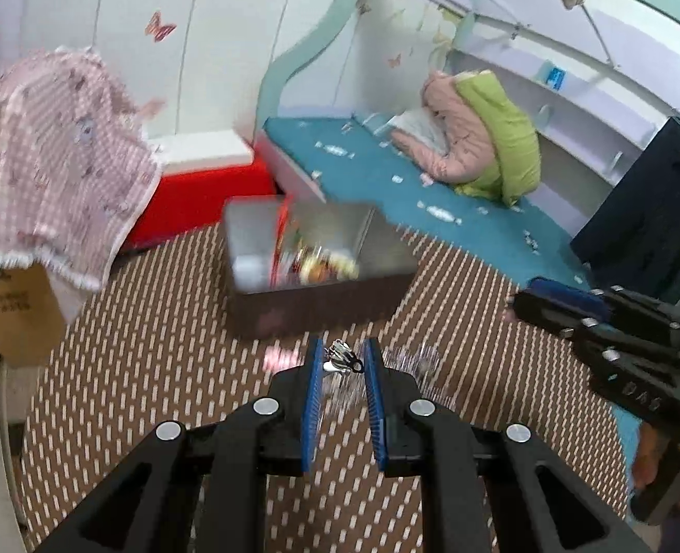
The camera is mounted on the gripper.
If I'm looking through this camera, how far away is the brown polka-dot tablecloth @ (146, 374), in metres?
0.190
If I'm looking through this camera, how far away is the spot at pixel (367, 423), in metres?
0.210
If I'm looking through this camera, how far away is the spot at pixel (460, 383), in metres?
0.251
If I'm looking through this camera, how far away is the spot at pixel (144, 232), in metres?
1.035
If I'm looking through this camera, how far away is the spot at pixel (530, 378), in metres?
0.269
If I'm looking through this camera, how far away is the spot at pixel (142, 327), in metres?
0.214
